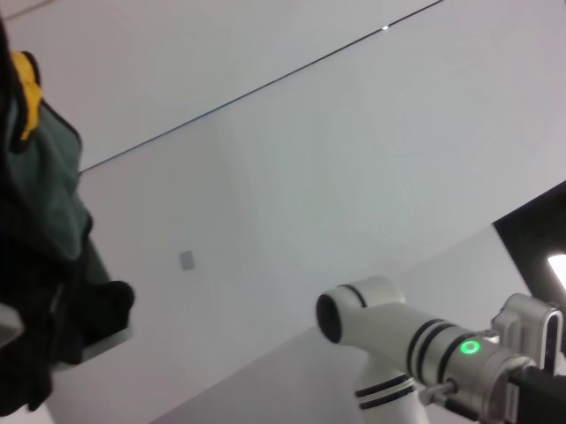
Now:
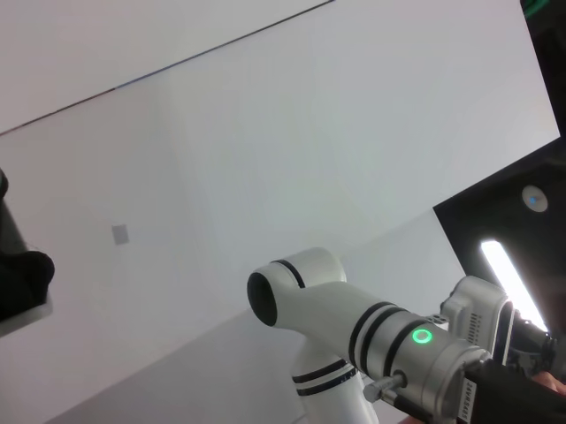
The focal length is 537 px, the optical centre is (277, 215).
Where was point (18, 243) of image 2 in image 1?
[102, 274]
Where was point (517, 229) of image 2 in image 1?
out of view
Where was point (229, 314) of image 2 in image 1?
[290, 336]
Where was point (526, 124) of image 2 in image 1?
out of view
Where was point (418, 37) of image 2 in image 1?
[471, 60]
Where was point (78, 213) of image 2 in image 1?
[150, 241]
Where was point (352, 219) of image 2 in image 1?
[409, 241]
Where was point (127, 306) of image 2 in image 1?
[195, 327]
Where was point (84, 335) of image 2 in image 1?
[156, 354]
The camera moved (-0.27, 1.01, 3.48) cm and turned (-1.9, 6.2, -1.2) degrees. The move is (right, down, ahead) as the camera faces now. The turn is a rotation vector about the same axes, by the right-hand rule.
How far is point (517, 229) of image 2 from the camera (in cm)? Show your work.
Same point in image 1: out of view, so can't triangulate
Depth ≈ 356.6 cm
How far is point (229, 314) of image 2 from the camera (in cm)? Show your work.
Same point in image 1: (290, 336)
Lens distortion: small
Corrected for the turn = (290, 336) rotated by (1.9, -6.2, 1.2) degrees = (230, 317)
Disparity in y = 317 - 314 = 3 px, too small to triangulate
Depth ≈ 82.7 cm
